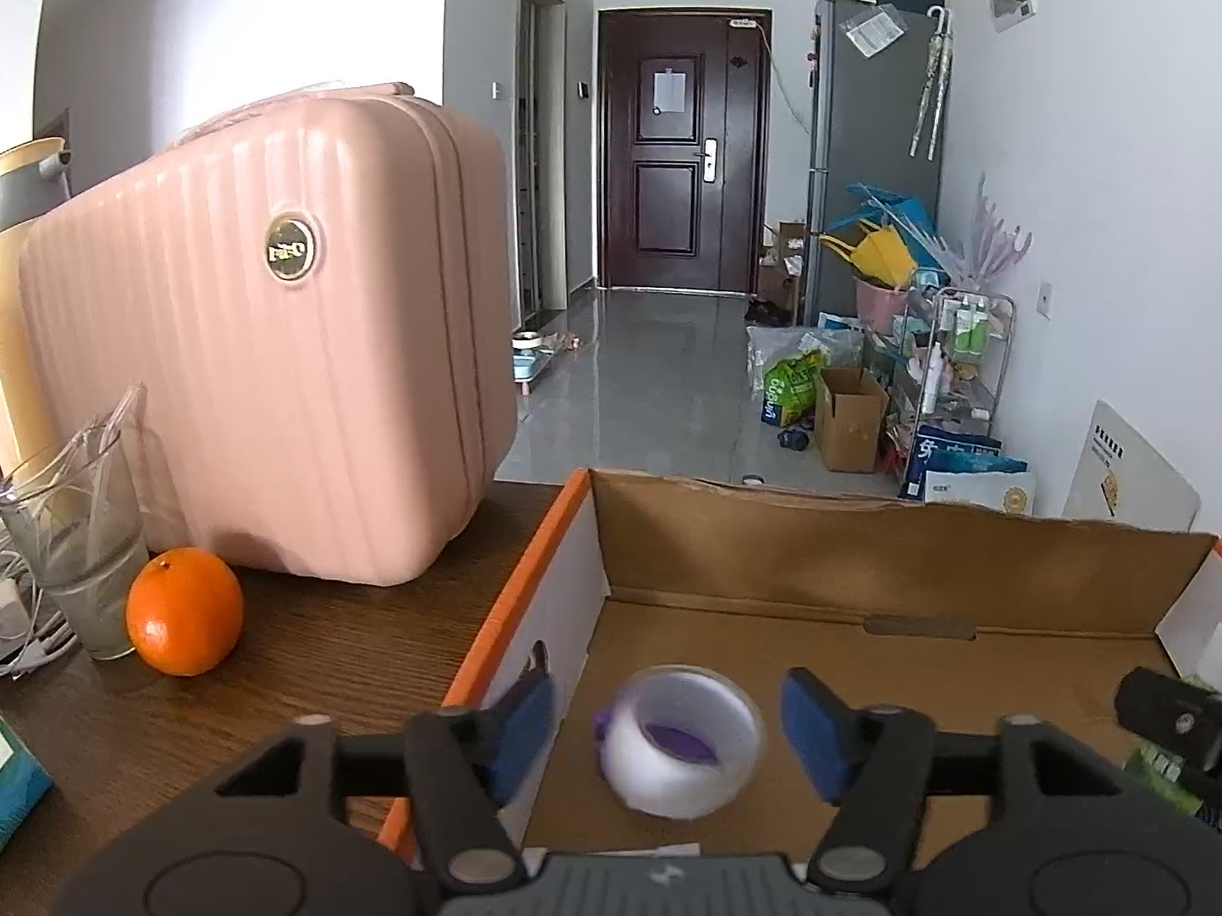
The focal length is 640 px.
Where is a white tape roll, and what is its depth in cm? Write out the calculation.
Pixel: (689, 701)
Edges: (610, 723), (755, 763)
Apparent size = sqrt((755 - 610)^2 + (763 - 723)^2) = 150 px
Actual size: about 5.0 cm
Depth = focal length * actual size / apparent size = 640 * 5.0 / 150 = 21.3 cm
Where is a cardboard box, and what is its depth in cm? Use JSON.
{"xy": [849, 411], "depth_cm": 193.4}
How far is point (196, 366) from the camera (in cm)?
22.3
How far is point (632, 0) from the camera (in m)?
3.169
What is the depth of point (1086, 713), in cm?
23.3
